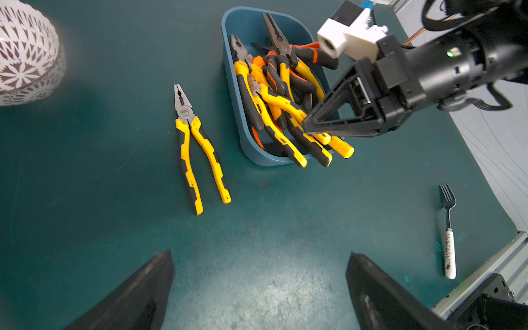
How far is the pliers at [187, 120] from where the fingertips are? My estimate: 22.0 cm.
